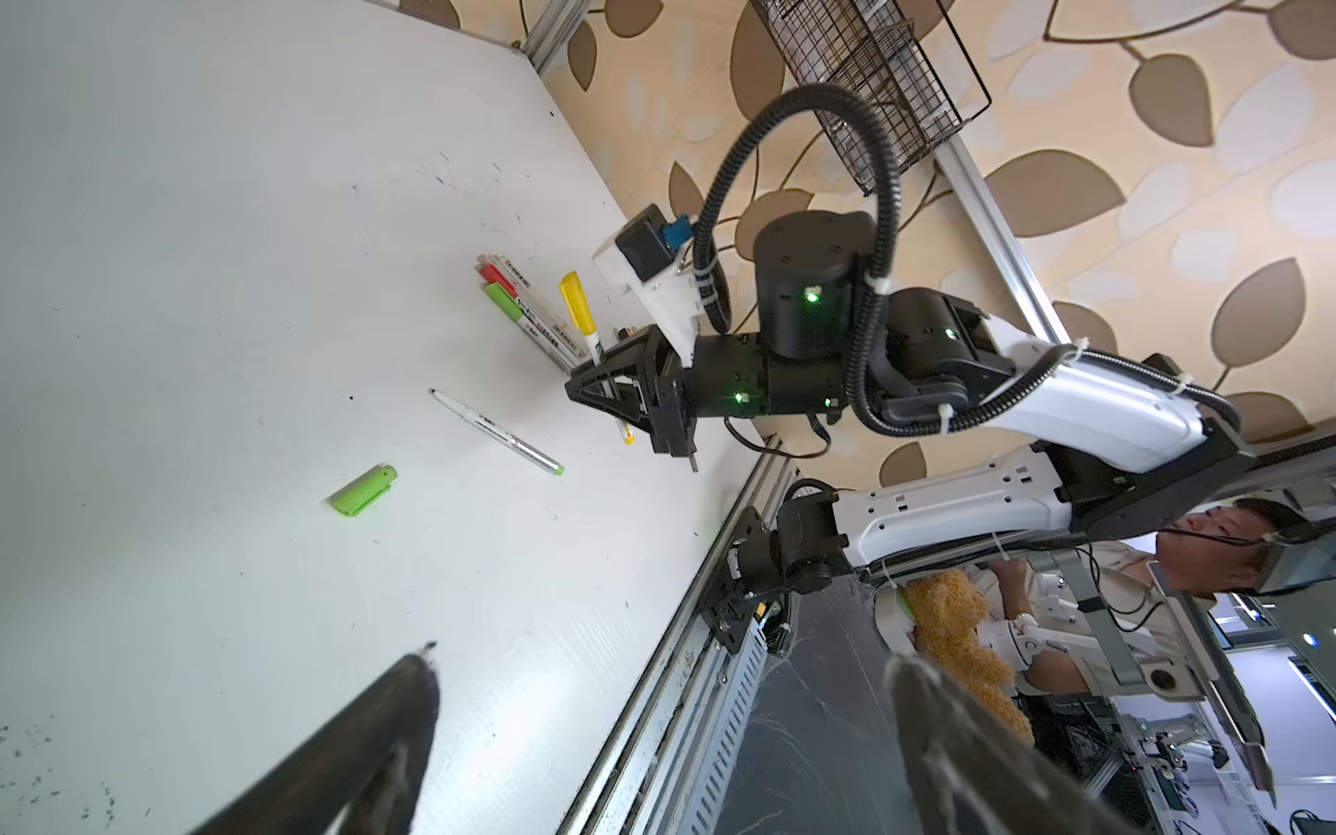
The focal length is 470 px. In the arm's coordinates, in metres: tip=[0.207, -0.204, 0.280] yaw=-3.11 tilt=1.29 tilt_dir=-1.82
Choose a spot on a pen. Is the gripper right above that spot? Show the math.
Pen: at (447, 401)
Where the gripper would land: (298, 784)
Offset right in the picture ≈ 0.000 m
Offset up in the picture ≈ 0.239 m
Picture right, in the arm's axes = (cos(yaw), sin(yaw)) = (cos(-3.11), sin(-3.11)) = (-1.000, -0.032)
Picture up, in the arm's axes = (-sin(yaw), cos(yaw)) = (0.032, -1.000)
Move = offset right × picture right + offset up × picture up = 0.000 × (-1.000, -0.032) + 0.239 × (0.032, -1.000) = (0.008, -0.239) m
Goal = tip + move = (0.207, -0.204) + (0.008, -0.239) = (0.215, -0.443) m
Length of the move = √(0.008² + (-0.239)²) = 0.239 m
Lined up (within 0.02 m)? 0.239 ≥ 0.02, so no
